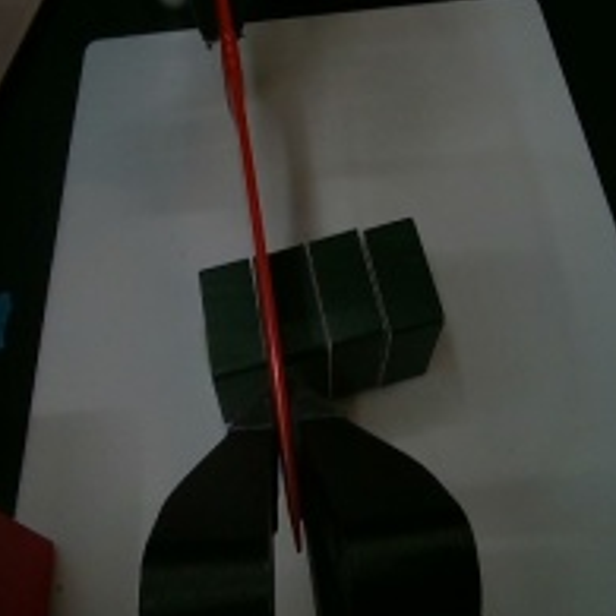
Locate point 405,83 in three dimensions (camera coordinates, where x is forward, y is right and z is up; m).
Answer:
(0.238, 0.046, 0.080)

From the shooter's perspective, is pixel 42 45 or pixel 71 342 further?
pixel 42 45

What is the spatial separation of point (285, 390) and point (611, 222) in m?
0.161

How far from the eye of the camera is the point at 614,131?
0.226 metres

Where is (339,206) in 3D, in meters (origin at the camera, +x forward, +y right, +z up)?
(0.214, 0.013, 0.033)

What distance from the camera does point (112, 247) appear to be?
20.8 centimetres

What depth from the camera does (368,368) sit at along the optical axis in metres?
0.170

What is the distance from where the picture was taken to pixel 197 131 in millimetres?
231

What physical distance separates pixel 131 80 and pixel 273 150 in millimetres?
82

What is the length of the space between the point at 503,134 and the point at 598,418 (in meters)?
0.101

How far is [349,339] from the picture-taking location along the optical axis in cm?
15.6

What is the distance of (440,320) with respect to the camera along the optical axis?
0.520 ft

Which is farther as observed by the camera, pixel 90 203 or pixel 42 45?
pixel 42 45

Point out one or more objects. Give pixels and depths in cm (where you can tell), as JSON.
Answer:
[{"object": "thin red toy knife", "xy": [254, 203]}, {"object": "white cutting board", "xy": [497, 172], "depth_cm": 21.8}]

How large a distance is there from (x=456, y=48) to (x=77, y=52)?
0.639 ft

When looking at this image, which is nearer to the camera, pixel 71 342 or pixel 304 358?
pixel 304 358

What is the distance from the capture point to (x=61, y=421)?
18.0 cm

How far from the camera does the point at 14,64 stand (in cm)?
24.7
